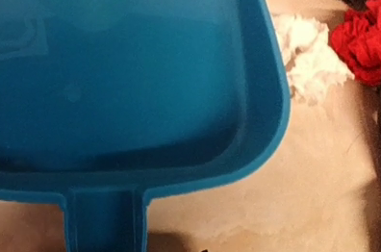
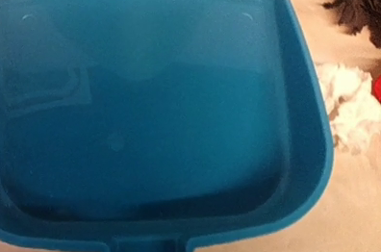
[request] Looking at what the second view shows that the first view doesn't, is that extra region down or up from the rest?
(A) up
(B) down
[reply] (A) up
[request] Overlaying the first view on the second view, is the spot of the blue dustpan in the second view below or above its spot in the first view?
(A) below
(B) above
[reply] (A) below
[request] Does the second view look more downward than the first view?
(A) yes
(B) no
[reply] (B) no
